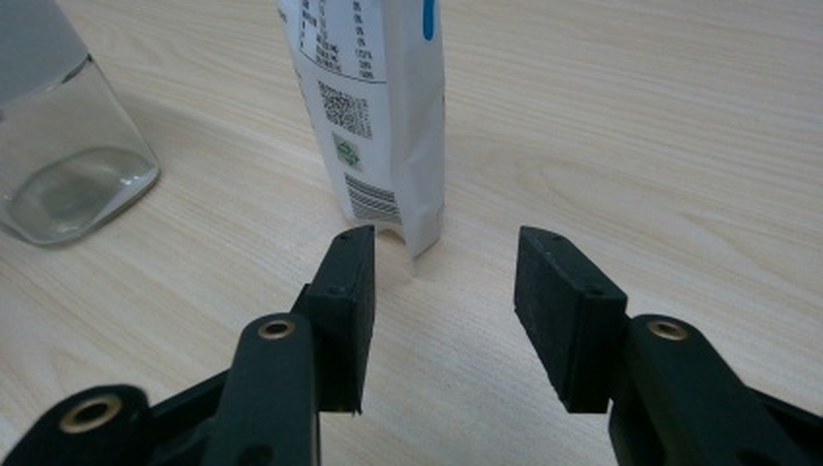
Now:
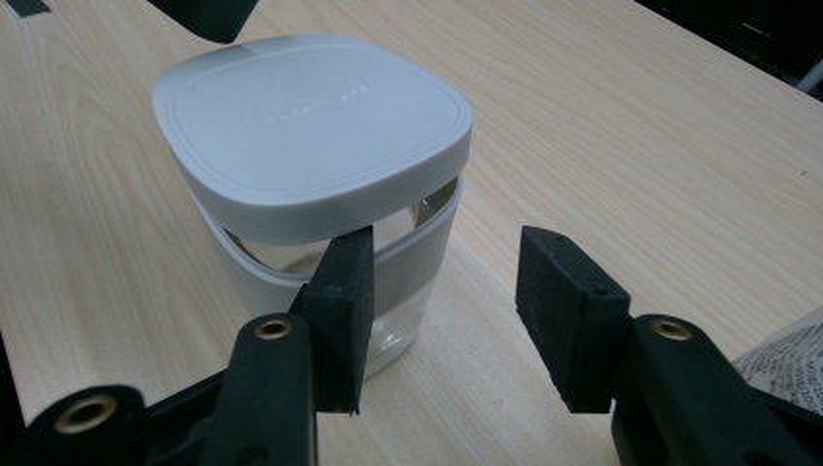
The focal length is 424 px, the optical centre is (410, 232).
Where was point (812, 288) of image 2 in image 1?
[513, 53]
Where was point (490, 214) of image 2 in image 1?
[231, 90]
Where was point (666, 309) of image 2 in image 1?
[389, 100]
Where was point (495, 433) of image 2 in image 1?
[233, 218]
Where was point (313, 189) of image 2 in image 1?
out of view
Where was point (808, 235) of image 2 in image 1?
[512, 25]
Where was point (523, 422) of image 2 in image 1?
[257, 203]
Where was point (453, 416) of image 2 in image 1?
[193, 220]
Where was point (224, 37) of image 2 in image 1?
moved
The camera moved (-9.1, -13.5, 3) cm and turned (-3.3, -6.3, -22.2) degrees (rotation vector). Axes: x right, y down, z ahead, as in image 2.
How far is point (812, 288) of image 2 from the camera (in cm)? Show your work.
Same point in image 1: (513, 53)
Lens distortion: small
With the camera's turn undone = (513, 53) rotated by (3.3, 6.3, 22.2) degrees = (636, 81)
Disparity in y = 81 − 288 = -207 px
Pixels from centre = 81 − 232 = -151 px
Depth = (focal length × move down − pixels from centre × move ahead) / disparity = (424 × (-13.5) − (-151) × 3) / (-207) = (-5724 − (-453)) / (-207) = -5271 / (-207) = 25.5 cm
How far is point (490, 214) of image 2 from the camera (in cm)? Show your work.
Same point in image 1: (231, 90)
Lens distortion: small
With the camera's turn undone = (231, 90) rotated by (3.3, 6.3, 22.2) degrees = (349, 19)
Disparity in y = 19 − 214 = -195 px
Pixels from centre = 19 − 232 = -213 px
Depth = (focal length × move down − pixels from centre × move ahead) / disparity = (424 × (-13.5) − (-213) × 3) / (-195) = (-5724 − (-639)) / (-195) = -5085 / (-195) = 26.1 cm
